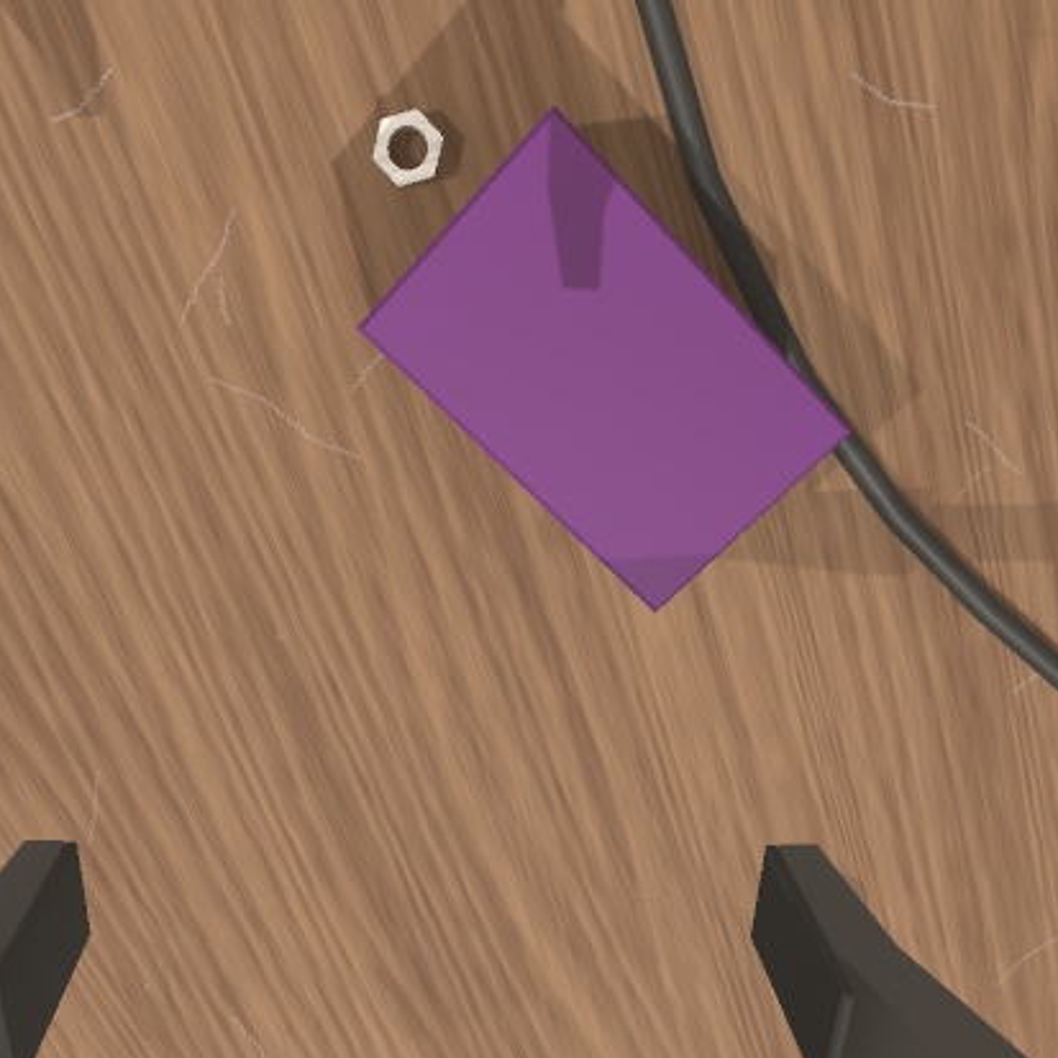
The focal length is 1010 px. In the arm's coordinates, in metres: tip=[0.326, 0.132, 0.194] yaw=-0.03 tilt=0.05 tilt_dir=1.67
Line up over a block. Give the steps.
Block: pixel (603, 365)
Where the gripper would land: (427, 547)
Gap right in the image: about 0.033 m
Gap up in the image: about 0.047 m
Image right, in the arm's axes = (cos(yaw), sin(yaw)) = (cos(-0.03), sin(-0.03)) = (1.000, -0.030)
Image up, in the arm's axes = (-sin(yaw), cos(yaw)) = (0.030, 1.000)
Move = gap right * image right + gap up * image up = 0.033 * (1.000, -0.030) + 0.047 * (0.030, 1.000) = (0.034, 0.046) m
Target = tip + move = (0.326, 0.132) + (0.034, 0.046) = (0.360, 0.178) m
Length of the move = sqrt(0.034^2 + 0.046^2) = 0.057 m
Lined up before the move (within 0.02 m)? 0.057 >= 0.02, so no
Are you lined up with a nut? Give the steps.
Nut: pixel (388, 137)
Where the gripper would land: (427, 547)
Gap right in the image: about -0.008 m
Gap up in the image: about 0.088 m
Image right, in the arm's axes = (cos(yaw), sin(yaw)) = (cos(-0.03), sin(-0.03)) = (1.000, -0.030)
Image up, in the arm's axes = (-sin(yaw), cos(yaw)) = (0.030, 1.000)
Move = gap right * image right + gap up * image up = -0.008 * (1.000, -0.030) + 0.088 * (0.030, 1.000) = (-0.005, 0.088) m
Target = tip + move = (0.326, 0.132) + (-0.005, 0.088) = (0.321, 0.220) m
Length of the move = sqrt((-0.005)^2 + 0.088^2) = 0.088 m
Lined up (within 0.02 m)? 0.088 >= 0.02, so no
